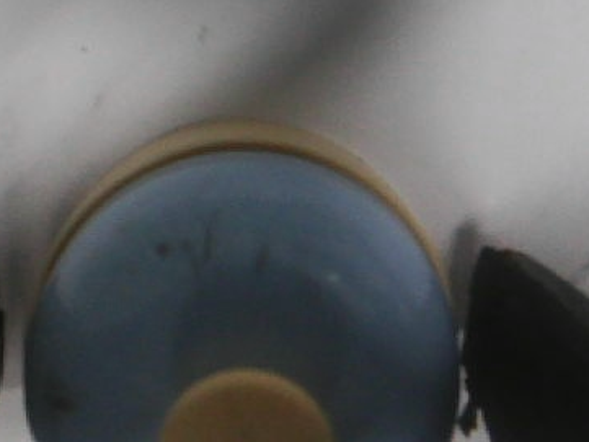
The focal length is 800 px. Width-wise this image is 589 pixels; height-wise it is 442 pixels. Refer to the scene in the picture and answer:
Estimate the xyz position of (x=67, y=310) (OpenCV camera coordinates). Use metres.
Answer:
(-0.028, 0.011, 0.100)

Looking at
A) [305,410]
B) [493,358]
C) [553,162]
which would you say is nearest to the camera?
[305,410]

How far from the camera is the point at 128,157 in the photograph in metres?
0.122

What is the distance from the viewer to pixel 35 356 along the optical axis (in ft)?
0.339

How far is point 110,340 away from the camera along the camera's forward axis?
0.314ft

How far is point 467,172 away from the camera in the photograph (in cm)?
13.1

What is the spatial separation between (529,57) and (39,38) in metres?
0.077

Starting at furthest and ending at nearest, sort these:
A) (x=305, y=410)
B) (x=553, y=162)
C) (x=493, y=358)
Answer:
(x=553, y=162) → (x=493, y=358) → (x=305, y=410)

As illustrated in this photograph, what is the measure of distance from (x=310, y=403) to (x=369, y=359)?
0.011 m

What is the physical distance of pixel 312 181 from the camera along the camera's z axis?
103 millimetres

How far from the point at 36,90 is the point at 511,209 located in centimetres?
7.8

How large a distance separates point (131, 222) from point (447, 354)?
4.4cm

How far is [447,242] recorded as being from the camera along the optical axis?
0.133 m

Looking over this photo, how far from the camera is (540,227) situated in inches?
5.28

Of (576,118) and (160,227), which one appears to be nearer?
(160,227)

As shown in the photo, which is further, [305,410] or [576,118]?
[576,118]

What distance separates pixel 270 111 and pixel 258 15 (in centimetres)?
1.5

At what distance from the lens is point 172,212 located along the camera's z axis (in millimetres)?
99

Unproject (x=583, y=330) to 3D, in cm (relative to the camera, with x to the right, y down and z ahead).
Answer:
(3.1, 1.1, 9.1)

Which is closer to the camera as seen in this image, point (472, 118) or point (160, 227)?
point (160, 227)

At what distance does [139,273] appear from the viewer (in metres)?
0.096

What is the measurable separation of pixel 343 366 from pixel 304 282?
0.034 ft

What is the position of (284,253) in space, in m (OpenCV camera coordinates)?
(-0.001, 0.004, 0.096)
